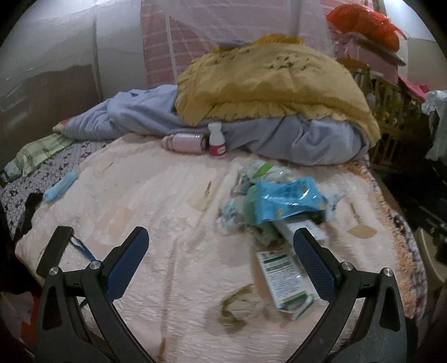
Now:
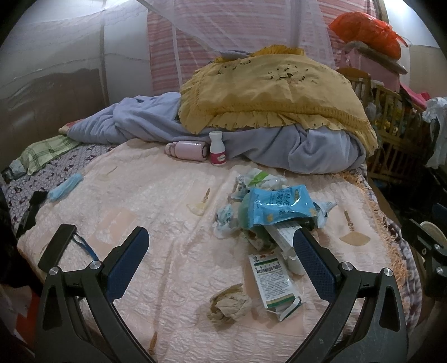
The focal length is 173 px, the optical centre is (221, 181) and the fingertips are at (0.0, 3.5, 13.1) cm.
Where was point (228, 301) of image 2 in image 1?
[240, 303]
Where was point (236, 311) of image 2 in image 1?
[248, 314]
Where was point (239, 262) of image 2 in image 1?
[247, 259]
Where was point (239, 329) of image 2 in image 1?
[251, 330]
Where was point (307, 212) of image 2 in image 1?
[316, 205]
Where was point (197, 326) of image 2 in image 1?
[207, 329]
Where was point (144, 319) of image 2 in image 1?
[150, 325]
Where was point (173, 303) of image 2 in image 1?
[180, 308]
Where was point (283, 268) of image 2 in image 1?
[293, 264]
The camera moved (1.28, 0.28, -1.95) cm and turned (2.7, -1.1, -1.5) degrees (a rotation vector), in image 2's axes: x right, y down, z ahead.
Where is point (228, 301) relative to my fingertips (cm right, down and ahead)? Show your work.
In image 1: (240, 303)
Lens distortion: too large to triangulate
Depth by eye ≈ 17.9 cm
Right of the camera ≈ 1.0 cm
Down from the camera ≈ 15.1 cm
Offset = (right, down, depth) - fingertips = (1.0, 15.1, 17.9) - (0.0, 3.5, 13.1) = (1.0, 11.6, 4.8) cm
Would closing now pinch that exact spot? no
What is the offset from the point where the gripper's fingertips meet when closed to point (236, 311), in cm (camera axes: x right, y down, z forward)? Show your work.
In image 1: (248, 314)
Lens distortion: too large to triangulate
Depth by eye ≈ 16.9 cm
Right of the camera ≈ 1.9 cm
Down from the camera ≈ 16.2 cm
Offset = (right, down, depth) - fingertips = (1.9, 16.2, 16.9) - (0.0, 3.5, 13.1) = (1.9, 12.7, 3.8) cm
Would closing now pinch that exact spot? no
